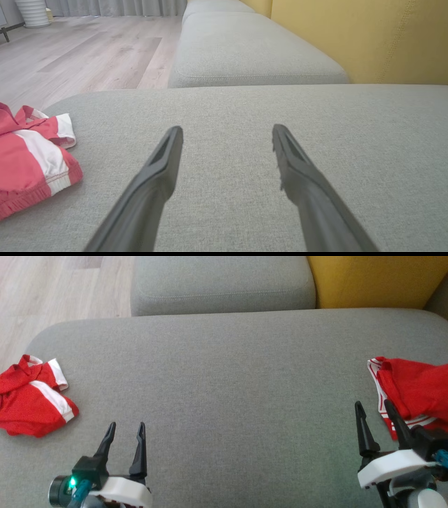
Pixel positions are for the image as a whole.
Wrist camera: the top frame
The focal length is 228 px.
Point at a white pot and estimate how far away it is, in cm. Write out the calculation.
Position in the image: (33, 7)
Edges: (20, 12), (44, 8)
Apparent size = sqrt((44 - 20)^2 + (12 - 8)^2) = 24 px
Real size ≈ 28.3 cm
Distance from the camera = focal length * real size / apparent size = 228 * 28.3 / 24 = 268.9 cm
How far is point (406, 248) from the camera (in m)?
0.201
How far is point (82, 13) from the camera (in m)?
3.421
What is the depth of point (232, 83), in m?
0.646
